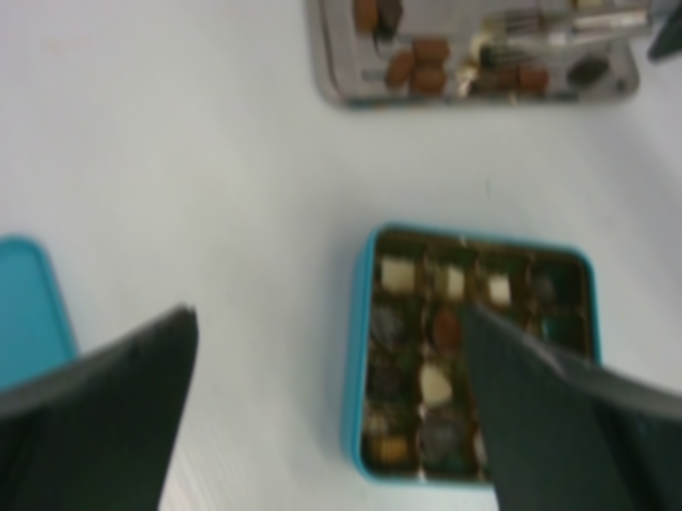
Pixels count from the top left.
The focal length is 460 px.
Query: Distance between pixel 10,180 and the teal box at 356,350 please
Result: ~31.6 centimeters.
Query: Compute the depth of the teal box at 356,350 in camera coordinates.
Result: ~34.1 centimeters.
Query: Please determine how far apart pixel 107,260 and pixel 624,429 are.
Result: ~37.9 centimeters.
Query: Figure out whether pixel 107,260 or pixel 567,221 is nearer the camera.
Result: Pixel 107,260.
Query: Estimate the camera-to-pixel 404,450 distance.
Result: ~32.8 centimeters.
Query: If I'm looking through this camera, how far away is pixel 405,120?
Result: ~44.6 centimeters.
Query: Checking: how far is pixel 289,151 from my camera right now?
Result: ~41.8 centimeters.
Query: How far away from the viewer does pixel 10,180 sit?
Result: ~37.3 centimeters.
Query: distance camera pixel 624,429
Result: ~6.6 centimeters.
